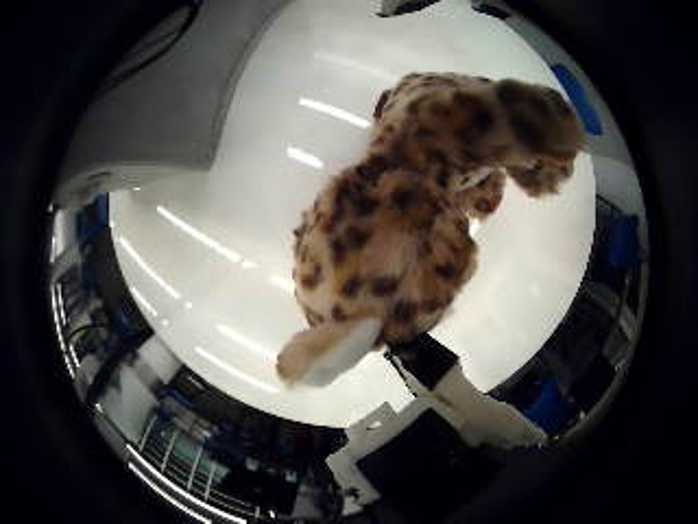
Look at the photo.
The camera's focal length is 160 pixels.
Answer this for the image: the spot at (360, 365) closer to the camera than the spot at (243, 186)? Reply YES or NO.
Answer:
NO
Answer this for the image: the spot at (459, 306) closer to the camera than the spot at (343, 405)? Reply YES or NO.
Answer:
YES
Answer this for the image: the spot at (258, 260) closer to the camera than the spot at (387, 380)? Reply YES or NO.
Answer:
YES
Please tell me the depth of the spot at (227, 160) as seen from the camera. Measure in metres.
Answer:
0.107 metres
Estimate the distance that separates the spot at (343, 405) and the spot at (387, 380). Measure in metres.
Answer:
0.091 metres
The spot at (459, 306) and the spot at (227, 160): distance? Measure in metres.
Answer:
0.254 metres
